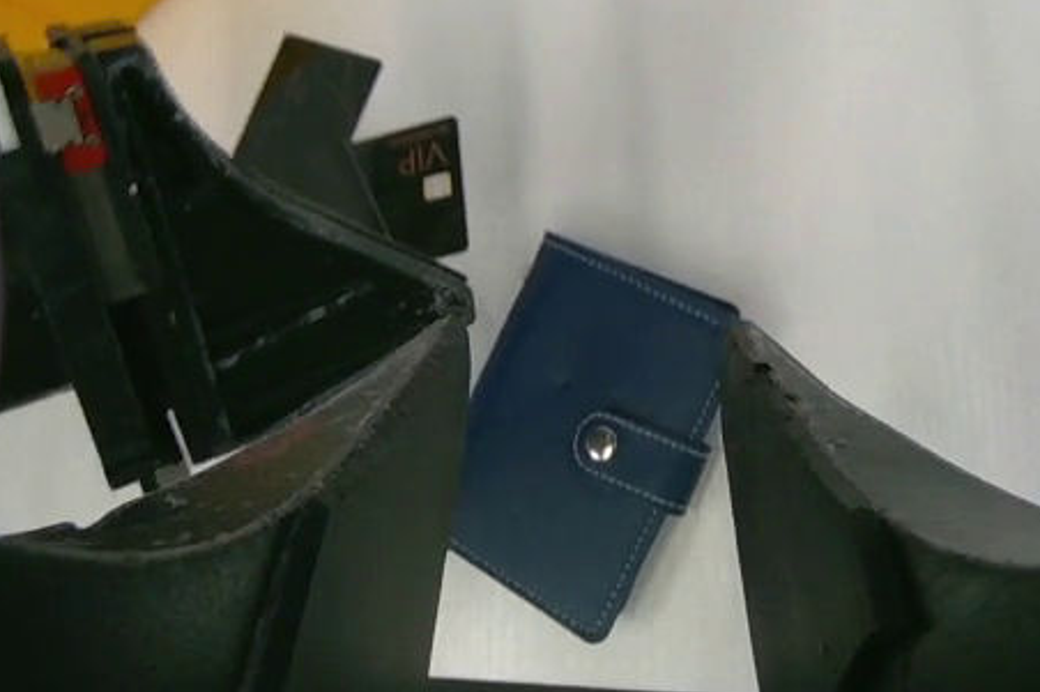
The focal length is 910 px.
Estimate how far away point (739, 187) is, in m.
0.295
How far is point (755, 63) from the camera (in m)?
0.304
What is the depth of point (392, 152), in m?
0.343
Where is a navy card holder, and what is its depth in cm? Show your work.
Pixel: (594, 410)
Endpoints: (518, 593), (654, 276)
Span in the image = √((654 − 518)² + (593 − 276)²) = 345 px
True span ≈ 10.4 cm
Distance from the camera = focal length × true span / span in the image = 910 × 10.4 / 345 = 27.4 cm
